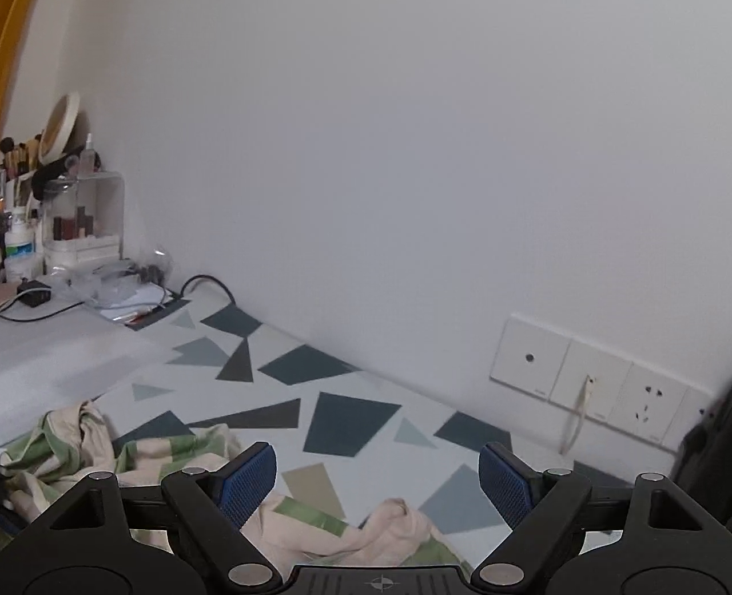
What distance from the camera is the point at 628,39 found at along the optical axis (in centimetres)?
37.8

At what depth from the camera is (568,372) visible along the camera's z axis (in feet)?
1.676

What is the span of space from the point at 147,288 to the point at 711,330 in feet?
3.317

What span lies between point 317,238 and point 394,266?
0.463 feet

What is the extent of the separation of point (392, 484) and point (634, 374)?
33.7cm

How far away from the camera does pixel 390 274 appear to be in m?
0.624

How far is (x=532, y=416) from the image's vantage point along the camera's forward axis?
54.8 cm

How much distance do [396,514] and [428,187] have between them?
411 millimetres

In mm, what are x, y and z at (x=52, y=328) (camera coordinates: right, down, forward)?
(-571, 37, 625)

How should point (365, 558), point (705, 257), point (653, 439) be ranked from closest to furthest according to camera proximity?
point (365, 558)
point (705, 257)
point (653, 439)

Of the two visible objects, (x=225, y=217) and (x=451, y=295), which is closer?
(x=451, y=295)

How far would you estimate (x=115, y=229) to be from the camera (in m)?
0.973

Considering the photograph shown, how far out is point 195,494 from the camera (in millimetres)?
78

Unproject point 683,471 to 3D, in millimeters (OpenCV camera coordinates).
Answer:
(430, 221, 421)

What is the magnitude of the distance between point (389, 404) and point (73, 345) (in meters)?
0.529

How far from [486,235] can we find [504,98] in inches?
7.29

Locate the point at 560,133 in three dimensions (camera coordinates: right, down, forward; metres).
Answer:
(0.234, -0.207, 0.459)

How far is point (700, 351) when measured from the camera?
1.355ft

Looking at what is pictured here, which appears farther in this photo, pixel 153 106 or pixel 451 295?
pixel 153 106

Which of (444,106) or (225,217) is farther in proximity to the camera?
(225,217)

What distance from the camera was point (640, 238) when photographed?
1.430 feet

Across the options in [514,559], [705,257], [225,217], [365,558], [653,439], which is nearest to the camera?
[514,559]

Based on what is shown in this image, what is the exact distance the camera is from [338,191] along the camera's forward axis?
0.640 m
